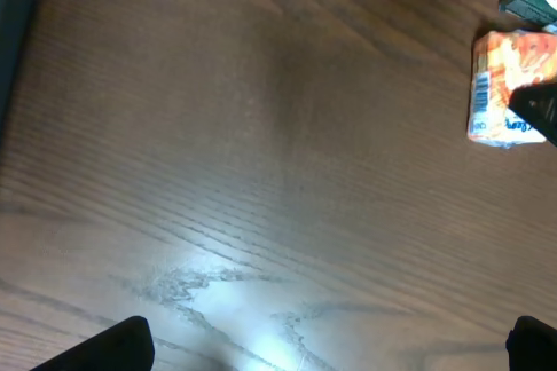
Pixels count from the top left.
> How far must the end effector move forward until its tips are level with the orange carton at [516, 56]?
around 20.4 centimeters
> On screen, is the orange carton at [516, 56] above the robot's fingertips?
yes
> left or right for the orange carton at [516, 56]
right
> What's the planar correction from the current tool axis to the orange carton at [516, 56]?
right by 13.1 centimeters, then up by 5.3 centimeters
